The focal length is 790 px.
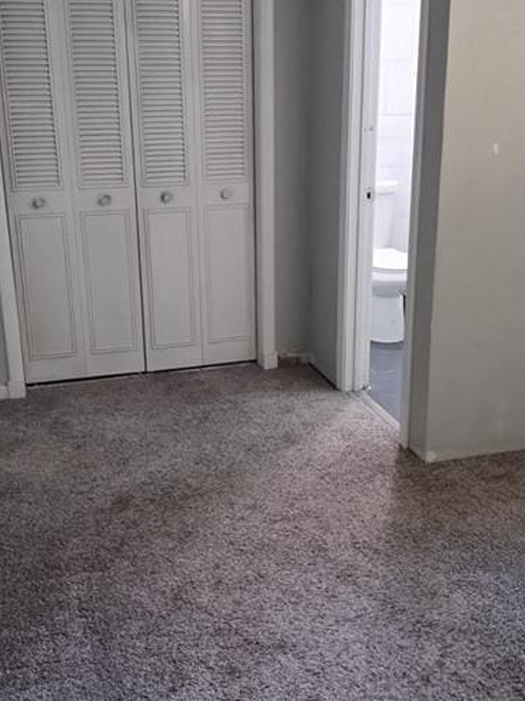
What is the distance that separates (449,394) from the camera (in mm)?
2952

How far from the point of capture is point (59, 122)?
346 centimetres

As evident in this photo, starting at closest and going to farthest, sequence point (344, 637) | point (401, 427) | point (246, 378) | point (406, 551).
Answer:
point (344, 637)
point (406, 551)
point (401, 427)
point (246, 378)

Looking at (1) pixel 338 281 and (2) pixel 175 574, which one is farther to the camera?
(1) pixel 338 281

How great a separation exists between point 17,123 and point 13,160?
0.16 metres

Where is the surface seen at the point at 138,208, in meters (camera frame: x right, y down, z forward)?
(-0.58, -0.67, 3.68)

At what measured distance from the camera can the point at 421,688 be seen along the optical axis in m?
1.92

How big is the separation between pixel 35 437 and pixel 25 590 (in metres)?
1.06

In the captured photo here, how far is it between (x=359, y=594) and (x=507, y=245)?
135cm

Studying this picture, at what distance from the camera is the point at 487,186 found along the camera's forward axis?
2.74m

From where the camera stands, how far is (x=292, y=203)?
3838mm

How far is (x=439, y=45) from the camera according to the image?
2.58 m

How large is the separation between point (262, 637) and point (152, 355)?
2040 millimetres

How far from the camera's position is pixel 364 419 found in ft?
11.2

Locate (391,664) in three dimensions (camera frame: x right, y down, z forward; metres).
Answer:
(0.32, 0.78, 2.00)

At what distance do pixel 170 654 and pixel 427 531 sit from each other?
96 cm

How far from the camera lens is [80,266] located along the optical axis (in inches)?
144

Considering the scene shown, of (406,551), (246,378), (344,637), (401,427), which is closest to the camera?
(344,637)

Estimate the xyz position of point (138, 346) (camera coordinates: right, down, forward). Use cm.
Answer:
(-61, -2, 388)

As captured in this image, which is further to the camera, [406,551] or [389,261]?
[389,261]

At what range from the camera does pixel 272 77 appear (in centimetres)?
361

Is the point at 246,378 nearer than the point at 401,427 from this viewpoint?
No

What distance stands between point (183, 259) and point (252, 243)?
1.15ft
